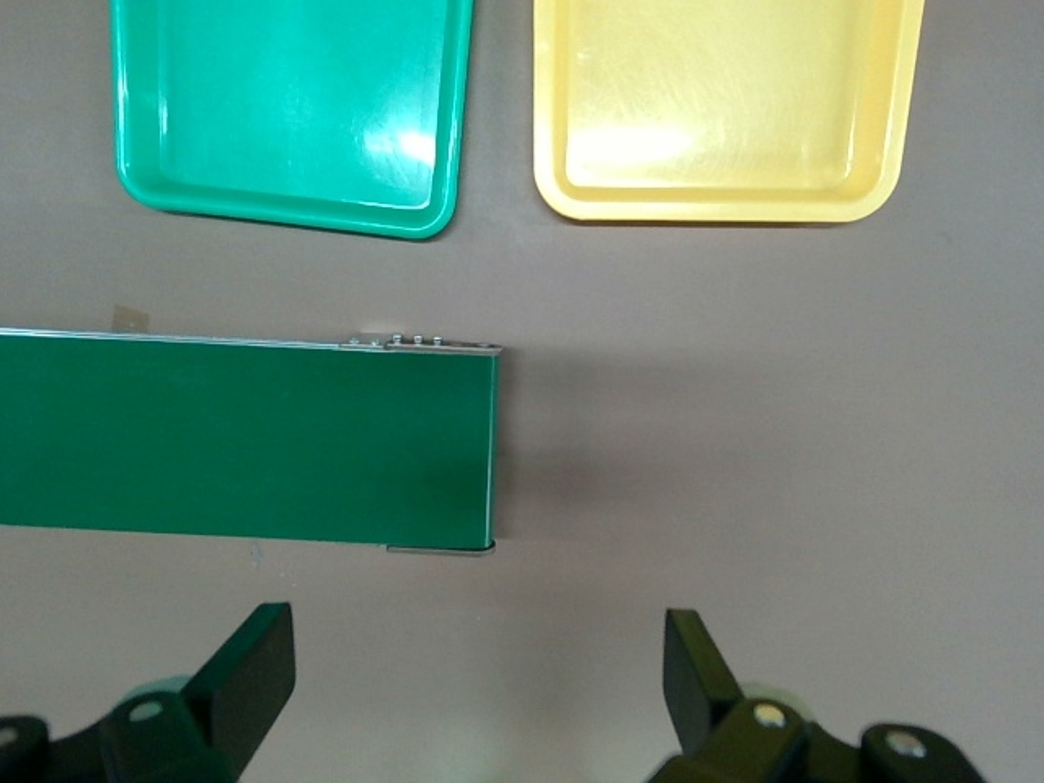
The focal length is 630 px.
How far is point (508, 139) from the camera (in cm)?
47.6
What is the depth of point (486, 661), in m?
0.579
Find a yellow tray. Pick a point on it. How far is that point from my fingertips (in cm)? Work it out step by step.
Where the fingertips would meet: pixel (484, 623), depth ≈ 16.4 cm
Yellow tray: pixel (682, 110), depth ≈ 46.9 cm
Forward = object depth - fingertip depth = 46.9 - 16.4 = 30.5 cm
Right of the fingertips ≈ 12.8 cm
Down from the fingertips ≈ -27.2 cm
Total distance = √(forward² + right² + down²) = √(30.5² + 12.8² + (-27.2)²) = 42.8 cm
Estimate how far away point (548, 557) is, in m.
0.554
